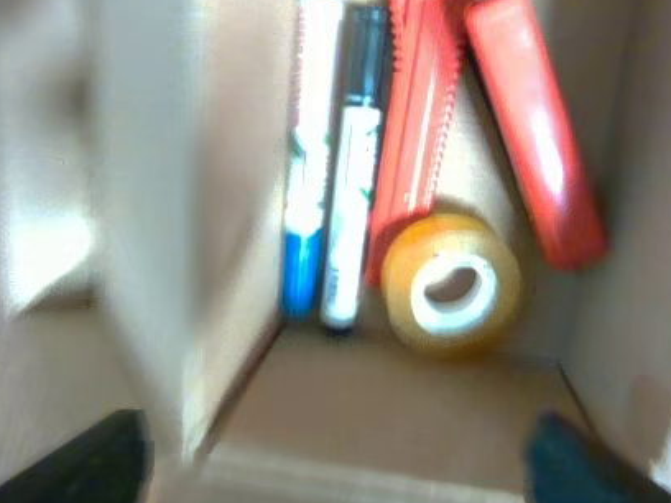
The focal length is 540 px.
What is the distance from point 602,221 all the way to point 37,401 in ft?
0.995

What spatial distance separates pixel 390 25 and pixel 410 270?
0.323 feet

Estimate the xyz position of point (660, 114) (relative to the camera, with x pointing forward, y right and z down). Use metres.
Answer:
(0.181, 0.111, -0.047)

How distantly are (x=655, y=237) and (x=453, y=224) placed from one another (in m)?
0.074

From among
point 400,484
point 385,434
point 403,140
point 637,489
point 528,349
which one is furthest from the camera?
point 528,349

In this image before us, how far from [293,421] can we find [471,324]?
3.57 inches

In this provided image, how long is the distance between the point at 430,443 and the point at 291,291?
0.302 ft

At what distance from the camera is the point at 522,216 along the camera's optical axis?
0.749ft

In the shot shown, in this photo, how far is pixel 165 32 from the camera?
0.140 m

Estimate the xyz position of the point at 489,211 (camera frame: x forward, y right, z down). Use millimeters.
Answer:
(230, 66, -17)

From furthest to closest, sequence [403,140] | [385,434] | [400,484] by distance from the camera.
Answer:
[403,140] > [385,434] > [400,484]

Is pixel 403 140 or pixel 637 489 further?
pixel 403 140

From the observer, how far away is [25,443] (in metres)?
0.306

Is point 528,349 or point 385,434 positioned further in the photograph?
point 528,349

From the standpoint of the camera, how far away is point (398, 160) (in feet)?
0.721

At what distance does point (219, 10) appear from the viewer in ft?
0.457

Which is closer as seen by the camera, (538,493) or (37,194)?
(538,493)

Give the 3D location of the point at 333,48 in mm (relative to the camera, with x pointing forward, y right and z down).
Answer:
(212, -1, -81)

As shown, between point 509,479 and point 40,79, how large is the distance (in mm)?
257

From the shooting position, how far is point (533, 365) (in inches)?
9.59

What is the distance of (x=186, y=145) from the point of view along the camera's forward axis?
141 mm

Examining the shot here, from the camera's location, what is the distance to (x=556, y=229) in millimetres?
202

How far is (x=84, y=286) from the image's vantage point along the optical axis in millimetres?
272
